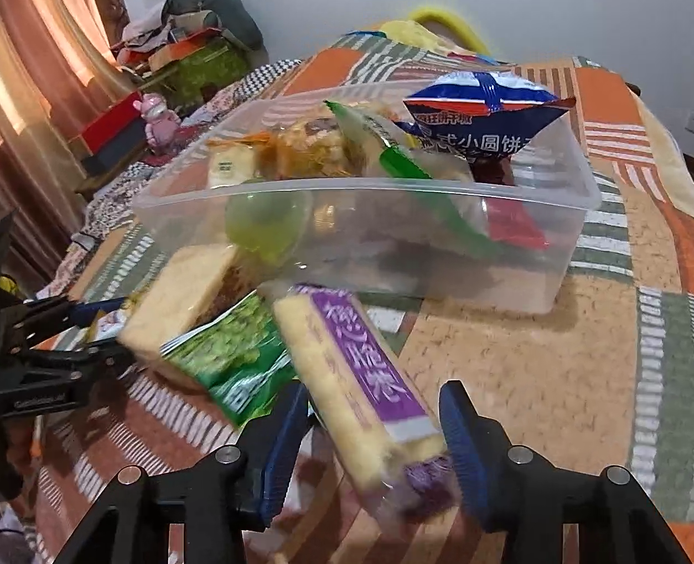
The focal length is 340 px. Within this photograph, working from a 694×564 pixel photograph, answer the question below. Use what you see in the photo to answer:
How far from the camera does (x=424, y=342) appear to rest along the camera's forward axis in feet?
0.521

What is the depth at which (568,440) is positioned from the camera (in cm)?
10.9

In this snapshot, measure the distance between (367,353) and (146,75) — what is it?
1.863m

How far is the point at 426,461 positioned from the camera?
0.087 meters

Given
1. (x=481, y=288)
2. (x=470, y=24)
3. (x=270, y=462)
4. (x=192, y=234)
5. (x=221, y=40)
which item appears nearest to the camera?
(x=270, y=462)

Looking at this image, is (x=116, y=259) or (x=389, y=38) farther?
(x=389, y=38)

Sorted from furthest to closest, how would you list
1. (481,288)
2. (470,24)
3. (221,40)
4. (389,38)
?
(221,40) → (470,24) → (389,38) → (481,288)

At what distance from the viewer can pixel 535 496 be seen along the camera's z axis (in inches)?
2.12

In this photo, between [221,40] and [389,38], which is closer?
[389,38]

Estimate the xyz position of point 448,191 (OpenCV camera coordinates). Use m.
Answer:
(0.036, -0.033, 0.118)

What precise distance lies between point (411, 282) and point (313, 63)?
65.8cm

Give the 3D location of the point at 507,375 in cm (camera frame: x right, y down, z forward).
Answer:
(7.2, 4.1, 13.7)

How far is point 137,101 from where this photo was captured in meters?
0.883

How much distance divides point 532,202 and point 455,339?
76mm

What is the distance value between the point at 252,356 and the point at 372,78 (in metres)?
0.554

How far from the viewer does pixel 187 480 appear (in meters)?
0.068

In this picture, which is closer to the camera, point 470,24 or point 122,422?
point 122,422

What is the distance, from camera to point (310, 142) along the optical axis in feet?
0.614

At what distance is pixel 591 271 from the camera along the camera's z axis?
155 mm

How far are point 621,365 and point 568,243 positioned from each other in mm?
68

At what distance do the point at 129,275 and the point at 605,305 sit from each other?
374 mm

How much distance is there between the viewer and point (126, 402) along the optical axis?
0.562 ft

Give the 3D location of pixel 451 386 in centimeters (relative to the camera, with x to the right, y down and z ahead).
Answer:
(3.3, 3.3, 10.3)
